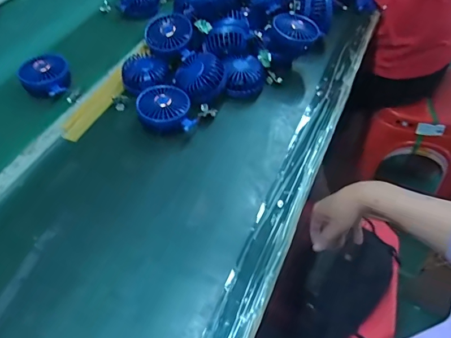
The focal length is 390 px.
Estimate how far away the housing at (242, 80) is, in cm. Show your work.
Edges: (249, 55), (249, 100)
Real span ≈ 8.5 cm
Apparent span = 100 − 55 = 45 px
Distance = focal length × real span / apparent span = 390 × 8.5 / 45 = 73.7 cm
